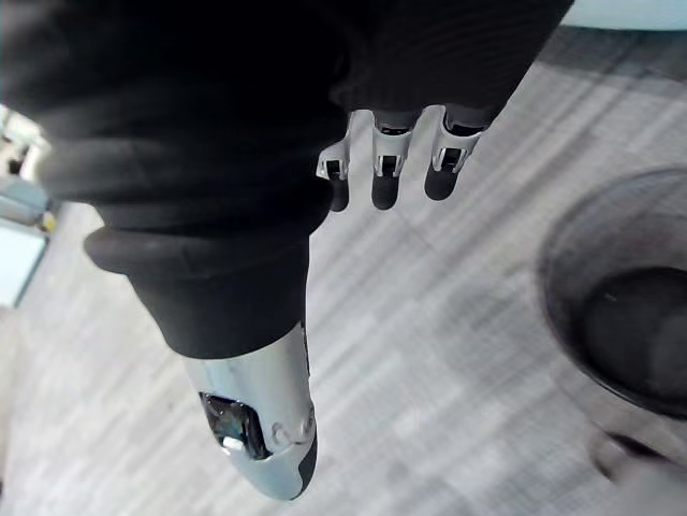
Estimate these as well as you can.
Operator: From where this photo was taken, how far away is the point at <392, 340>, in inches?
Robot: ~28.2 inches.
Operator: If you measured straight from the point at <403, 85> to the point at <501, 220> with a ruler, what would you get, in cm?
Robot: ~66.1 centimetres.
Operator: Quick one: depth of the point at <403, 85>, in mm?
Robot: ~81 millimetres.
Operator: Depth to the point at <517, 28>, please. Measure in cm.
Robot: ~6.1 centimetres.
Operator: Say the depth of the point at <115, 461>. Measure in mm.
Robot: ~1270 millimetres.
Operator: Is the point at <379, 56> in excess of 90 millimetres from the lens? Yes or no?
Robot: No.
